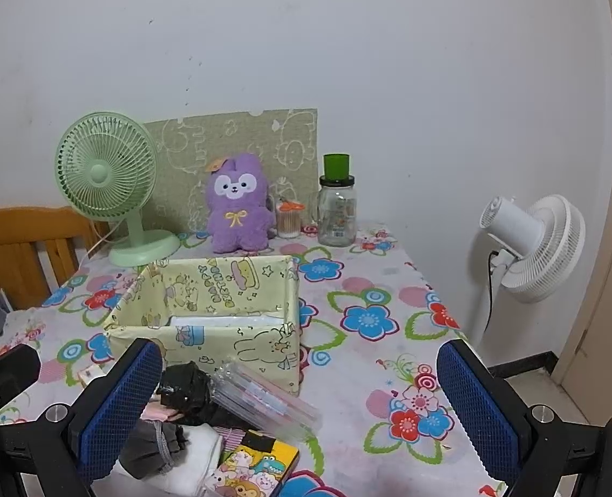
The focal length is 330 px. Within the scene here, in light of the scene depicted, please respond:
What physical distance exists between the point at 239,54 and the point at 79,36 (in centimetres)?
44.4

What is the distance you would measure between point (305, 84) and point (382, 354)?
59.4cm

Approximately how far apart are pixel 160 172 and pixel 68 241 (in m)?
0.353

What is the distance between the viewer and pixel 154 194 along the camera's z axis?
763 mm

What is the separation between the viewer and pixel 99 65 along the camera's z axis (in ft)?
2.010

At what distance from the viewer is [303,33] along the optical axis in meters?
0.640

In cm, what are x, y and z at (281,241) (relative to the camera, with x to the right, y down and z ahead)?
(-5.4, -1.5, 72.9)

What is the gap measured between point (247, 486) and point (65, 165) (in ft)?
2.000

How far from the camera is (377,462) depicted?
24.9 cm

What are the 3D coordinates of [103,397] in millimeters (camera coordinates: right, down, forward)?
(-53, 40, 70)

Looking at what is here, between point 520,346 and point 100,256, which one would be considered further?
point 520,346

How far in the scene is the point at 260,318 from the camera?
445 mm

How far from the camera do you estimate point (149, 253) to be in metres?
0.654

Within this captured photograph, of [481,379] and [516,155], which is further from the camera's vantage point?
[516,155]

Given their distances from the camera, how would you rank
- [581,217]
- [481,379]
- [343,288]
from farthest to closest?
[581,217]
[343,288]
[481,379]

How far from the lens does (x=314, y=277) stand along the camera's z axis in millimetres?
573

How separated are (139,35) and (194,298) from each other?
646 mm

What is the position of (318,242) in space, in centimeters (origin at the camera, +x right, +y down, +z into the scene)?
(2.6, -1.3, 71.5)

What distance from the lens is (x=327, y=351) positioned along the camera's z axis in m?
0.398

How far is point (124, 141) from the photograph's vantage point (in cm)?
51.0

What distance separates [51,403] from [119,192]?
0.393 m

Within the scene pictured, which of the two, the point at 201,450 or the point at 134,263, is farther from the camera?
the point at 134,263

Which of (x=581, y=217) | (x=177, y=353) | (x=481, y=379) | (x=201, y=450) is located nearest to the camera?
(x=481, y=379)
